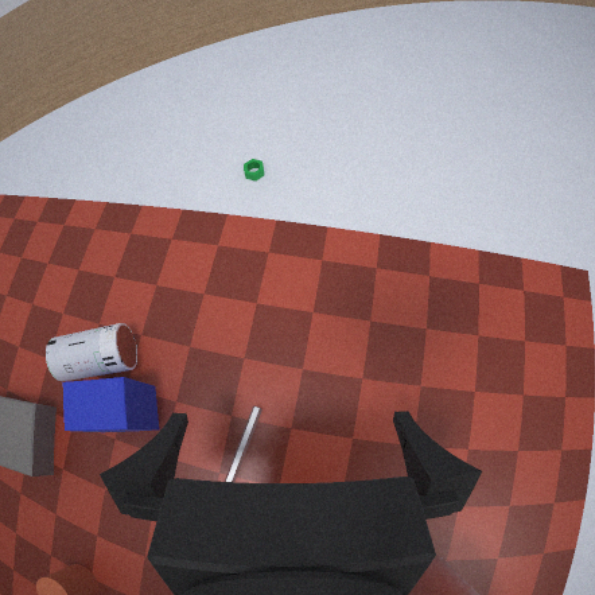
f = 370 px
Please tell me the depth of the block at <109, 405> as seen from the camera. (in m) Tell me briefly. Estimated at 0.190 m.
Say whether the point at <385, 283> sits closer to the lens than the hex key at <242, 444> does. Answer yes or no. no
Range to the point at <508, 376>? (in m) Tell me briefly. Looks like 0.229 m.
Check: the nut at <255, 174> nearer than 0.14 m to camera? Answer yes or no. no
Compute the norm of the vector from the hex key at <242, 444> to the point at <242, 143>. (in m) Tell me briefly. Around 0.247 m.
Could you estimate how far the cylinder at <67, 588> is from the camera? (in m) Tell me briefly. Maybe 0.160 m.
